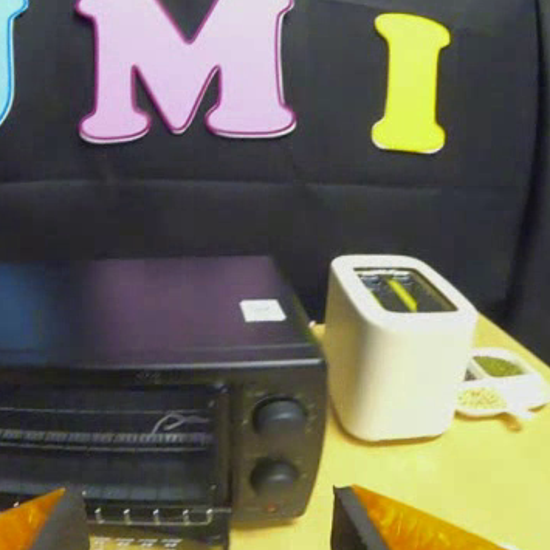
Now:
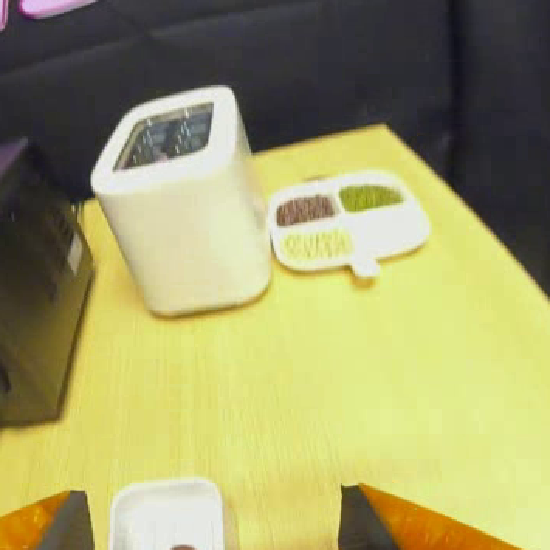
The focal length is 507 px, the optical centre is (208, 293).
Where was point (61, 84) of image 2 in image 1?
[215, 208]
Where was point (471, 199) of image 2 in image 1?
hidden
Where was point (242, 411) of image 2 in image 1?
[469, 518]
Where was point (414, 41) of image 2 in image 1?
[494, 236]
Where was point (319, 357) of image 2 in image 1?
[508, 479]
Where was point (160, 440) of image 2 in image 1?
hidden
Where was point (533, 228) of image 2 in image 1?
out of view
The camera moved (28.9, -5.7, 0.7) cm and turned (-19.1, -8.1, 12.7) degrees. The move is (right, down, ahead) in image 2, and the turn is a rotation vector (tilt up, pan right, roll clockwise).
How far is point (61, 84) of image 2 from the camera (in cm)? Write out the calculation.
Match in image 1: (215, 208)
Lens distortion: too large to triangulate
Depth by eye ≈ 72.4 cm
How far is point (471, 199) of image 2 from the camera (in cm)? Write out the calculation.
Match in image 1: hidden, so can't triangulate
Depth by eye ≈ 94.0 cm
